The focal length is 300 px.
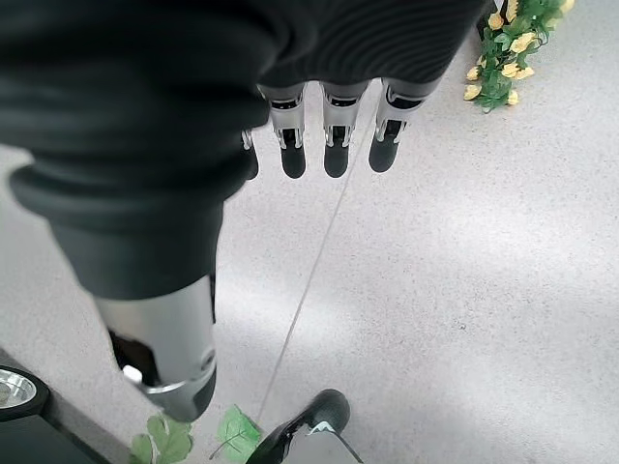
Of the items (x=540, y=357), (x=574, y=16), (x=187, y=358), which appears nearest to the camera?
(x=187, y=358)

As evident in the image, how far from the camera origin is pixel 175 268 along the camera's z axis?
0.061 metres

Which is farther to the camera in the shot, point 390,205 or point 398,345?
point 390,205

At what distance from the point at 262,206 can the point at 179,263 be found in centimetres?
48.9

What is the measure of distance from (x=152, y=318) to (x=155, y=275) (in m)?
0.011

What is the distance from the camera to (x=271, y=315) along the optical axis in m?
0.487

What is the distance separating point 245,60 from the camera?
52 millimetres

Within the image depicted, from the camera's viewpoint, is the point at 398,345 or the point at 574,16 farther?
the point at 574,16

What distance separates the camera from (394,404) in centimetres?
41.4

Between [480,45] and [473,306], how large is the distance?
0.435m

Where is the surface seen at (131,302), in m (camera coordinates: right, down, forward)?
(-0.034, 0.011, 0.062)

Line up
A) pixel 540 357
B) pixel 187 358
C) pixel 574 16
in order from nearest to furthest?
pixel 187 358
pixel 540 357
pixel 574 16

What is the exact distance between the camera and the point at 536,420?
37.1 cm

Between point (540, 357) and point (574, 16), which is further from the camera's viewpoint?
point (574, 16)

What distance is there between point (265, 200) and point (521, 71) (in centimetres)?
43.0

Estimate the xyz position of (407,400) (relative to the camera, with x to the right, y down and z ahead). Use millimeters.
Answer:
(150, 206, 411)

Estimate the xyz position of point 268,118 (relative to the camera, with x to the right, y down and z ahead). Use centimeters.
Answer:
(-0.6, -2.8, 6.7)

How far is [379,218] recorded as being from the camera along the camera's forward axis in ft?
1.582

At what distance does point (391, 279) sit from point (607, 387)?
0.278m

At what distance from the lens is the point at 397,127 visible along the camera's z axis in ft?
0.485

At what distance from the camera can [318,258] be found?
49.1 centimetres

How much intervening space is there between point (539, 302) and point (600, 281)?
7.8 centimetres

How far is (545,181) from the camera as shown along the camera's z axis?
436mm
